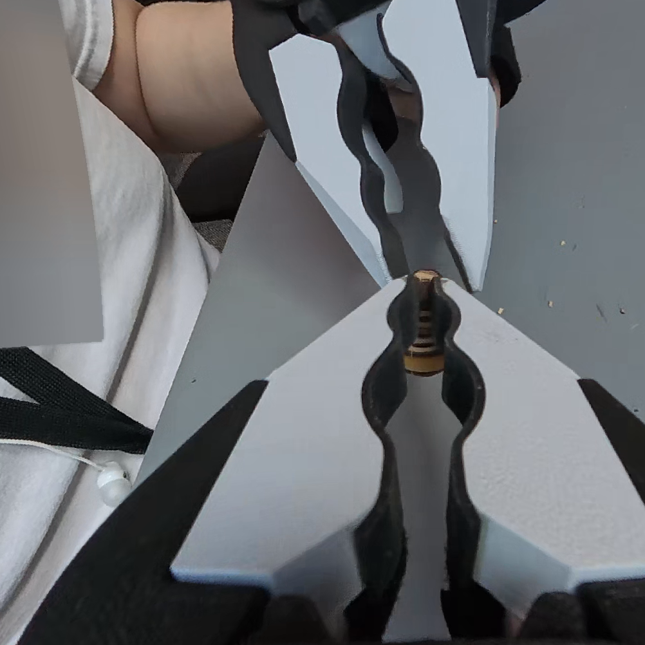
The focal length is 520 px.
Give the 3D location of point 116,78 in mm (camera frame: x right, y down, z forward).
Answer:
(-127, -161, 378)

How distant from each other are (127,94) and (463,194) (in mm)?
305

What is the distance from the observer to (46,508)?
0.812 feet

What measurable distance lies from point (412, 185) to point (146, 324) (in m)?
0.160

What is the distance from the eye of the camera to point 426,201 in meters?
0.244

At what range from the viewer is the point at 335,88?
0.175 meters

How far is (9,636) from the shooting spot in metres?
0.256

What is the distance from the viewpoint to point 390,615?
16.1 centimetres

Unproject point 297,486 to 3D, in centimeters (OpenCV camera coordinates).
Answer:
(-0.2, 2.4, 7.7)

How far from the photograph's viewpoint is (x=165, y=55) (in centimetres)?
36.1

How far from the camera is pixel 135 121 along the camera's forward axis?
0.394m

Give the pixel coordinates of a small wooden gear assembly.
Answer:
(423,347)

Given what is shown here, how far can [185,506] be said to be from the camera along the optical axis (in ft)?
0.256

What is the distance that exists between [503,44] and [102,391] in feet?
0.761
